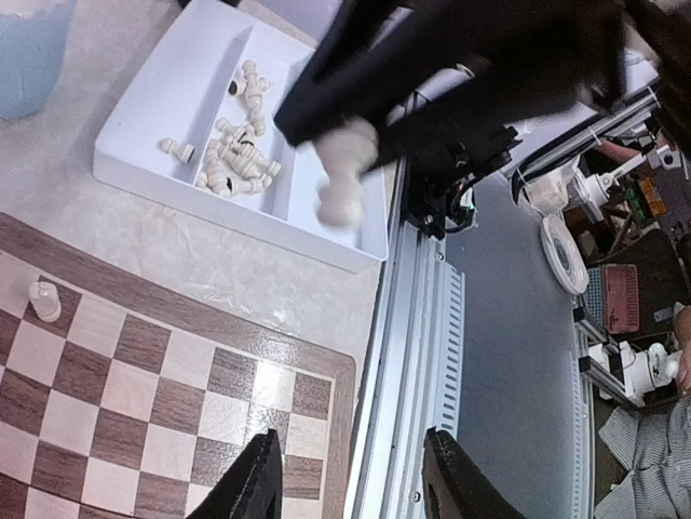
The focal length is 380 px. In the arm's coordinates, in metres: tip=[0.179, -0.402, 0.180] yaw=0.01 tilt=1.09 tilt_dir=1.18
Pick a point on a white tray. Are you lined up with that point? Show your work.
White tray: at (176, 97)
Going straight down, the gripper lands at: (201, 443)
Offset right in the image ≈ -0.070 m
Offset up in the image ≈ 0.286 m
Image right, in the arm's axes = (cos(yaw), sin(yaw)) = (cos(0.01), sin(0.01)) = (1.000, 0.010)
Image up, in the arm's axes = (-sin(yaw), cos(yaw)) = (-0.010, 1.000)
Move = offset right × image right + offset up × image up = -0.070 × (1.000, 0.010) + 0.286 × (-0.010, 1.000) = (-0.073, 0.285) m
Target = tip + move = (0.179, -0.402) + (-0.073, 0.285) = (0.106, -0.117) m
Distance to move = √((-0.073)² + 0.285²) = 0.294 m
Lined up (within 0.02 m)? 0.294 ≥ 0.02, so no
